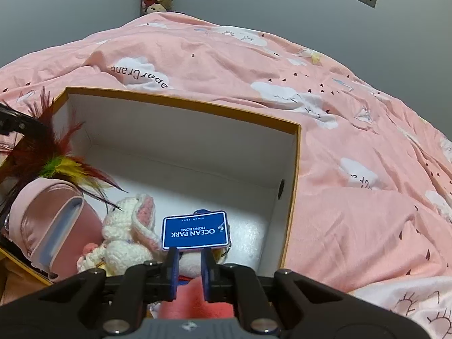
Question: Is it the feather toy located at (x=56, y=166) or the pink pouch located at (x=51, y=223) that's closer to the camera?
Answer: the pink pouch

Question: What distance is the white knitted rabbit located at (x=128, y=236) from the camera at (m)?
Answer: 0.209 meters

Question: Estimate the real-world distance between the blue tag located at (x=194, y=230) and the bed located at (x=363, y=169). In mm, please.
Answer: 394 millimeters

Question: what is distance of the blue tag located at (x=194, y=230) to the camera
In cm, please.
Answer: 22.3 centimeters

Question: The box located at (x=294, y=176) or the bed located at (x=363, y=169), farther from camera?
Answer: the bed

